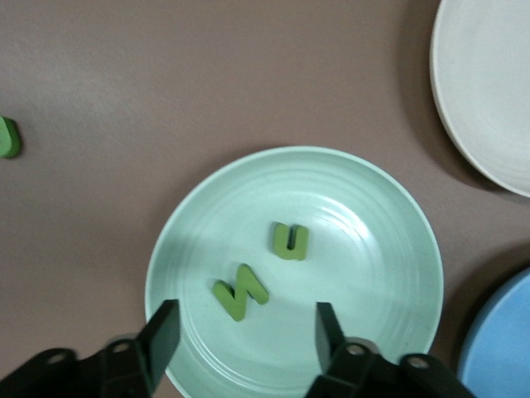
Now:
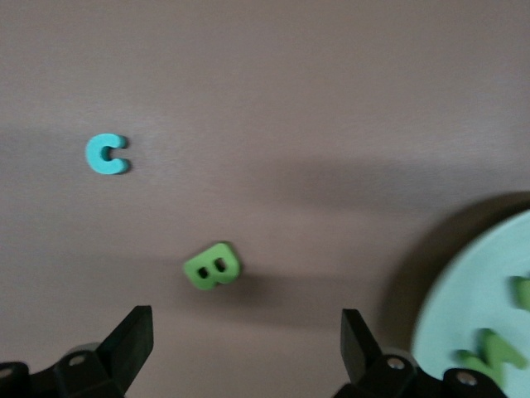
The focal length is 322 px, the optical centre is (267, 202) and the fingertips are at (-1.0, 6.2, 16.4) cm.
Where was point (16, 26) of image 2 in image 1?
out of view
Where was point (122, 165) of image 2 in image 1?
out of view
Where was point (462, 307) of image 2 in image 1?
[224, 238]
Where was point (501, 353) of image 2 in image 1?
[247, 286]
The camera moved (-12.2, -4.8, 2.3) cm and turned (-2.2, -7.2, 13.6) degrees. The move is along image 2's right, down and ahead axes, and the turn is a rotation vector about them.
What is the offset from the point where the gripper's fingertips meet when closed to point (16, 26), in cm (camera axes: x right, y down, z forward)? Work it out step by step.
Match in image 1: out of view, so can't triangulate
Estimated depth ≈ 19.0 cm
Right of the camera = (x − centre x) × depth / focal length = (16 − 267) × 19.0 / 322 = -14.8 cm
Down from the camera = (y − centre y) × depth / focal length = (26 − 202) × 19.0 / 322 = -10.4 cm
Offset = (right, down, depth) − fingertips = (-14.8, -10.4, 19.0) − (-1.0, 6.2, 16.4) = (-13.8, -16.6, 2.6) cm
Is that point where the fingertips would close? no
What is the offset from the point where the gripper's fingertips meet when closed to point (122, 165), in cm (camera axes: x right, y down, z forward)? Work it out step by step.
Match in image 1: out of view, so can't triangulate
Estimated depth ≈ 19.3 cm
Right of the camera = (x − centre x) × depth / focal length = (122 − 267) × 19.3 / 322 = -8.7 cm
Down from the camera = (y − centre y) × depth / focal length = (165 − 202) × 19.3 / 322 = -2.2 cm
Offset = (right, down, depth) − fingertips = (-8.7, -2.2, 19.3) − (-1.0, 6.2, 16.4) = (-7.7, -8.4, 2.9) cm
Is that point where the fingertips would close? no
